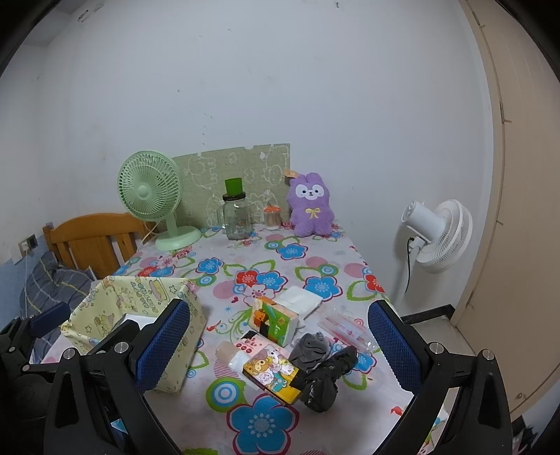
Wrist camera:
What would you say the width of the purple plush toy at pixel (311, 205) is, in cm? 12.7cm
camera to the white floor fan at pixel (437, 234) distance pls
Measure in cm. 61.0cm
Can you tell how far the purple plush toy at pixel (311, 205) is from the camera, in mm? 651mm
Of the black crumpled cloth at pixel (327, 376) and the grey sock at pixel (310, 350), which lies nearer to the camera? the black crumpled cloth
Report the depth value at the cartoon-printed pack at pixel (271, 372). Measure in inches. 8.8in
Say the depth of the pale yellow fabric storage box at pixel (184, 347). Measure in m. 0.255m
